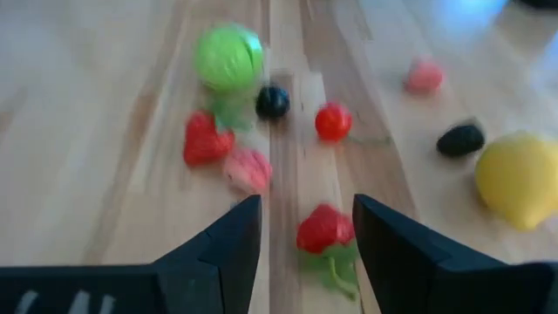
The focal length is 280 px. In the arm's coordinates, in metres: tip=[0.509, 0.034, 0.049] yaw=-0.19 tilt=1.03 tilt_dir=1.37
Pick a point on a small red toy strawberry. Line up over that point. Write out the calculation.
Small red toy strawberry: at (326, 244)
Spot straight below the gripper: (305, 236)
Error right in the picture ~ 0.009 m
Error up in the picture ~ -0.004 m
Picture right, in the arm's axes = (cos(yaw), sin(yaw)) = (cos(-0.19), sin(-0.19)) = (0.982, -0.189)
Picture up, in the arm's axes = (-sin(yaw), cos(yaw)) = (0.189, 0.982)
Move = error right * picture right + error up * picture up = 0.009 * (0.982, -0.189) + (-0.004) * (0.189, 0.982) = (0.008, -0.006) m
Target = tip + move = (0.509, 0.034) + (0.008, -0.006) = (0.517, 0.028) m
Length of the move = sqrt(0.008**2 + (-0.006)**2) = 0.010 m
Lined up before moving (within 0.02 m)? 0.010 < 0.02, so yes
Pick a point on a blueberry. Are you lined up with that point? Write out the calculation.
Blueberry: at (462, 140)
Spot straight below the gripper: (305, 236)
Error right in the picture ~ 0.104 m
Error up in the picture ~ 0.068 m
Picture right, in the arm's axes = (cos(yaw), sin(yaw)) = (cos(-0.19), sin(-0.19)) = (0.982, -0.189)
Picture up, in the arm's axes = (-sin(yaw), cos(yaw)) = (0.189, 0.982)
Move = error right * picture right + error up * picture up = 0.104 * (0.982, -0.189) + 0.068 * (0.189, 0.982) = (0.115, 0.047) m
Target = tip + move = (0.509, 0.034) + (0.115, 0.047) = (0.624, 0.081) m
Length of the move = sqrt(0.115**2 + 0.047**2) = 0.124 m
Lined up (within 0.02 m)? 0.124 >= 0.02, so no
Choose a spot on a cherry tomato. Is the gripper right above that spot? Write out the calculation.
Cherry tomato: at (334, 119)
Spot straight below the gripper: (305, 236)
Error right in the picture ~ 0.021 m
Error up in the picture ~ 0.079 m
Picture right, in the arm's axes = (cos(yaw), sin(yaw)) = (cos(-0.19), sin(-0.19)) = (0.982, -0.189)
Picture up, in the arm's axes = (-sin(yaw), cos(yaw)) = (0.189, 0.982)
Move = error right * picture right + error up * picture up = 0.021 * (0.982, -0.189) + 0.079 * (0.189, 0.982) = (0.036, 0.074) m
Target = tip + move = (0.509, 0.034) + (0.036, 0.074) = (0.545, 0.108) m
Length of the move = sqrt(0.036**2 + 0.074**2) = 0.082 m
Lined up (within 0.02 m)? 0.082 >= 0.02, so no
